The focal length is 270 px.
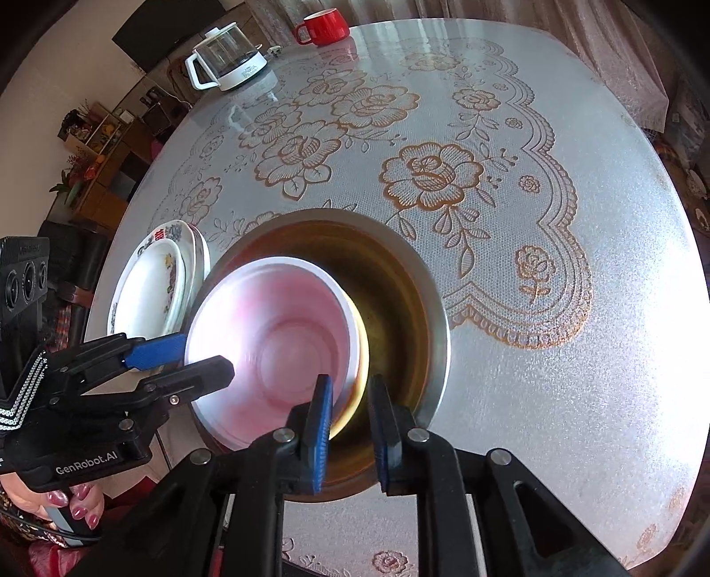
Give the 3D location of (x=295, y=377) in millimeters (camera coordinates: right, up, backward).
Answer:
(-35, -44, -172)

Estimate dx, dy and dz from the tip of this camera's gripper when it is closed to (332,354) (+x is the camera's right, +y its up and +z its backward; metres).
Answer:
(-0.011, 0.010, -0.034)

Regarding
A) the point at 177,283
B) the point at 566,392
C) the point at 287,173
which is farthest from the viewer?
the point at 287,173

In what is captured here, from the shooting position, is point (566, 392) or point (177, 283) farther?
point (177, 283)

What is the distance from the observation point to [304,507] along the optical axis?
167 millimetres

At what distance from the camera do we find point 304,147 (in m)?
0.27

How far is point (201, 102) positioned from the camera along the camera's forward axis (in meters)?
0.52

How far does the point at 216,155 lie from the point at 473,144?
1.209 ft

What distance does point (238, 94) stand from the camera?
0.42m

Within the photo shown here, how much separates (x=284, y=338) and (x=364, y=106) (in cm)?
29.3

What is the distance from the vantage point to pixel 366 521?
0.15m

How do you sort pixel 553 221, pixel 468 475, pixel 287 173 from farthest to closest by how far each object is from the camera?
pixel 287 173, pixel 553 221, pixel 468 475

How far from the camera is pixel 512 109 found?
0.20m

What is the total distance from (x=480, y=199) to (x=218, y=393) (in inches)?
9.33

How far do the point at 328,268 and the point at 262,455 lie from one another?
0.12 m

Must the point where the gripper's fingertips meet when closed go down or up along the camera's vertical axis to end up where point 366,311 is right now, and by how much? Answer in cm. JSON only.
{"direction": "up", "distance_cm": 3.5}

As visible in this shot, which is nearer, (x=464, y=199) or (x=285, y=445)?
(x=285, y=445)

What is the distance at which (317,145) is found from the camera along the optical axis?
0.27m

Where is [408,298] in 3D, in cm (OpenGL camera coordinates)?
(3.0, 0.6, -13.9)

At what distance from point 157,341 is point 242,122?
403 mm

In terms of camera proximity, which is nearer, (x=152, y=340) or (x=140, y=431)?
(x=140, y=431)

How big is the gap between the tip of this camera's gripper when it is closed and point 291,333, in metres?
0.06

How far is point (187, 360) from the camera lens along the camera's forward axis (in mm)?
144

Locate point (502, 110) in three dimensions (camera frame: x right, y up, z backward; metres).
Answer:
(0.171, 0.223, -0.207)

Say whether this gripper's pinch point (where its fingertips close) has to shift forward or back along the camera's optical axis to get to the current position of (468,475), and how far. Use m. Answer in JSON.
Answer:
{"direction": "back", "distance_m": 0.066}

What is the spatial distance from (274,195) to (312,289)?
171 mm

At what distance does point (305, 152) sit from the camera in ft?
0.89
